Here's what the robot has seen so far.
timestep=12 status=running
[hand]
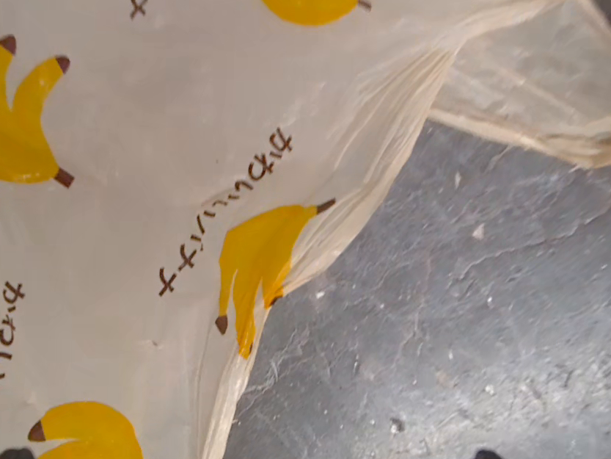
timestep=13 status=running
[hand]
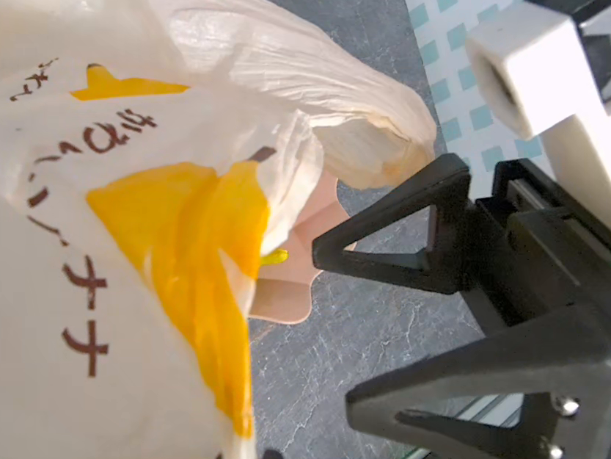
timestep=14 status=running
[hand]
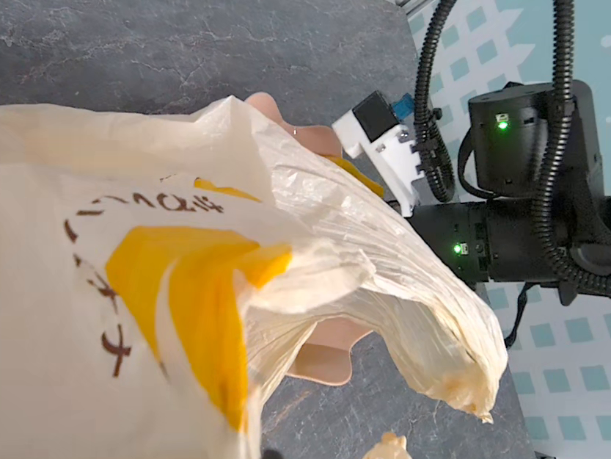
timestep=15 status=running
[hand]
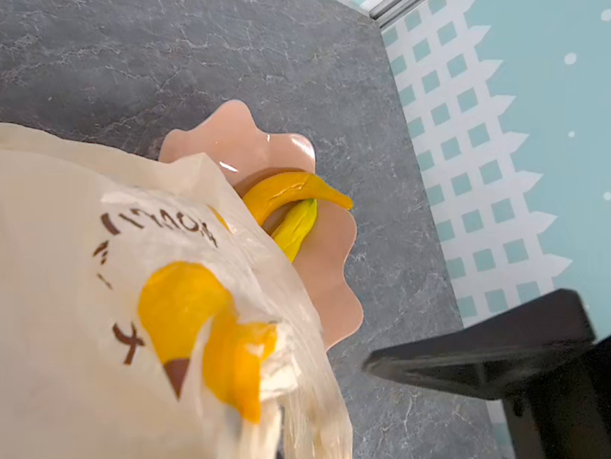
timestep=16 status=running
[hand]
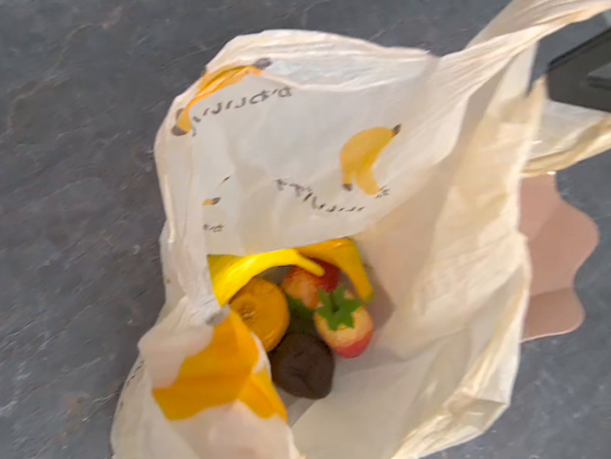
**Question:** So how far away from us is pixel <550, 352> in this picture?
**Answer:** 55.8 centimeters

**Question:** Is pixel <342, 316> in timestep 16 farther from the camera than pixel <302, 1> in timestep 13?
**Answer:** nope

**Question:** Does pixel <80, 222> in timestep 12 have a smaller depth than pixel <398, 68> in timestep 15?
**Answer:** yep

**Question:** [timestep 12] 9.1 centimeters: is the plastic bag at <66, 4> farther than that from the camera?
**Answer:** yep

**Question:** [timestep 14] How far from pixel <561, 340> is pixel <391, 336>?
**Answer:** 66.4 centimeters

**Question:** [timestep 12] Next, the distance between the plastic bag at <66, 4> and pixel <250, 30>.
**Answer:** 7.6 centimeters

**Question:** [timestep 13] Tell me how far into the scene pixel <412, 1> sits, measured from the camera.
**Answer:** 80.5 centimeters

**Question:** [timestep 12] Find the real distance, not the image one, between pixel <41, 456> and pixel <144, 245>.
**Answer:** 7.9 centimeters

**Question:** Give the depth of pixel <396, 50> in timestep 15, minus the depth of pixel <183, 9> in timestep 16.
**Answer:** 35.3 centimeters

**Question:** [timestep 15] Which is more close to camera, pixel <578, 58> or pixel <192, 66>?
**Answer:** pixel <192, 66>

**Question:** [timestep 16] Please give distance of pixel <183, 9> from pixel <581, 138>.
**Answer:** 47.9 centimeters

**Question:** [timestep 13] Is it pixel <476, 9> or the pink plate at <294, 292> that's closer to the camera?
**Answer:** the pink plate at <294, 292>

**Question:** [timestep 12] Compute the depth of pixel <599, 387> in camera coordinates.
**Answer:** 24.2 centimeters

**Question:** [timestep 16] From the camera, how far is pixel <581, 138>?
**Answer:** 25.7 centimeters

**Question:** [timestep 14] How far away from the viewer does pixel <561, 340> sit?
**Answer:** 76.4 centimeters

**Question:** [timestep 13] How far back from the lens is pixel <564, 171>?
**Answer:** 19.0 centimeters

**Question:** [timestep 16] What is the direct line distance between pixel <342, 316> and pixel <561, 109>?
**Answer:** 21.7 centimeters

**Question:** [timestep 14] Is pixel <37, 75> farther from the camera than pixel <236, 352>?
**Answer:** yep

